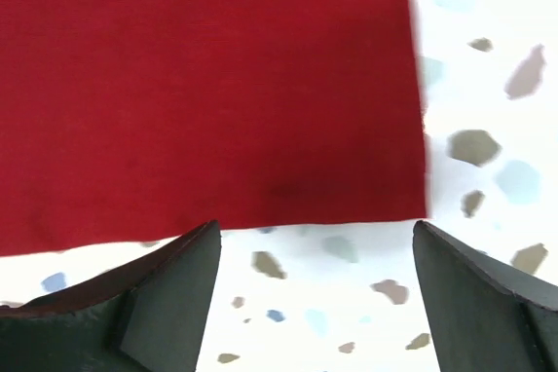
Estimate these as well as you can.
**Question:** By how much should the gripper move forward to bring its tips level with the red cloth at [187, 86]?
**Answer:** 0.049 meters

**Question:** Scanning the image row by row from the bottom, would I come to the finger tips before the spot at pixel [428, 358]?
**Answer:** no

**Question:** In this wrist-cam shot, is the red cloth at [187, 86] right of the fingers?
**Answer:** no

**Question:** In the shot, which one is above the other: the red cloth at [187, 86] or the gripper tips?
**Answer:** the red cloth at [187, 86]

